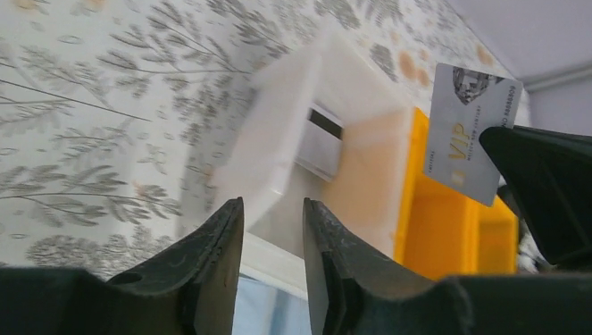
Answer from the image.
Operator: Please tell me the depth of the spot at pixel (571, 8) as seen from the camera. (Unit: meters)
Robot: 0.660
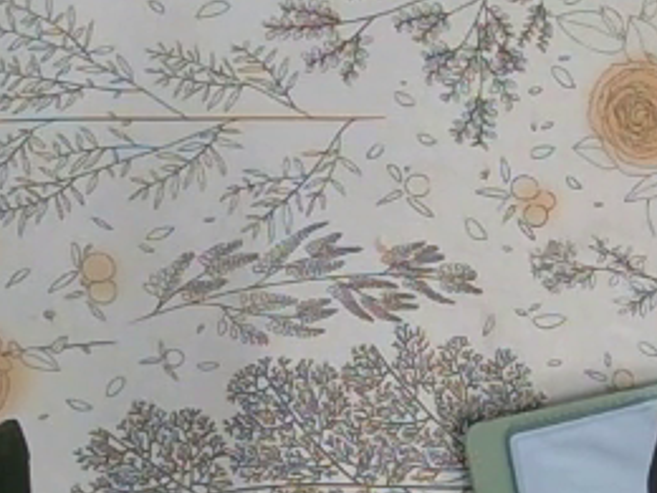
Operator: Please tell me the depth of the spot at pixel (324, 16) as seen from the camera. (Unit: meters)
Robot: 0.366
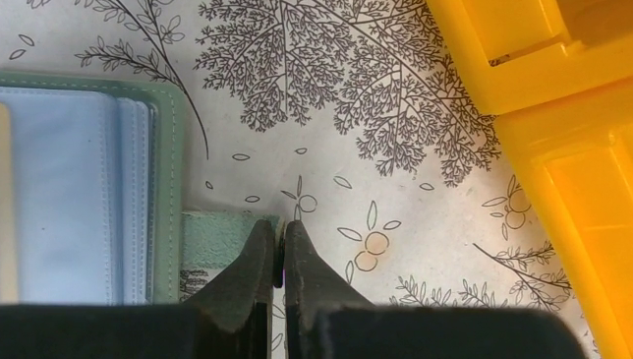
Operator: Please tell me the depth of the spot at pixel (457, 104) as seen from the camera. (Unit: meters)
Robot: 0.161
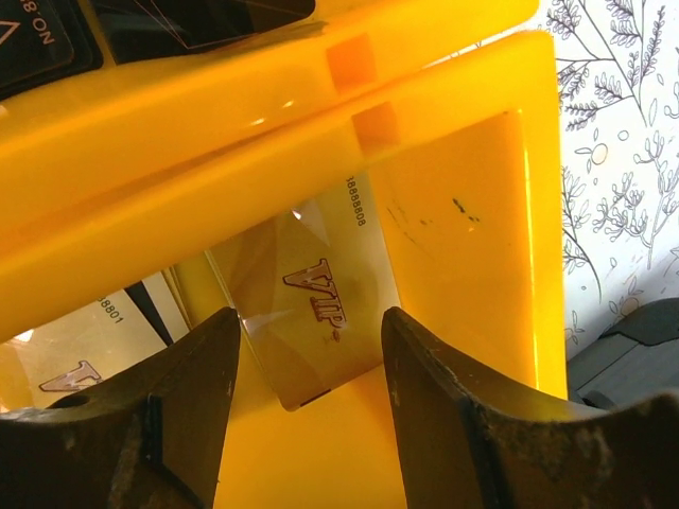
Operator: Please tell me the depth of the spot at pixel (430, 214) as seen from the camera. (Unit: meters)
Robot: 0.113
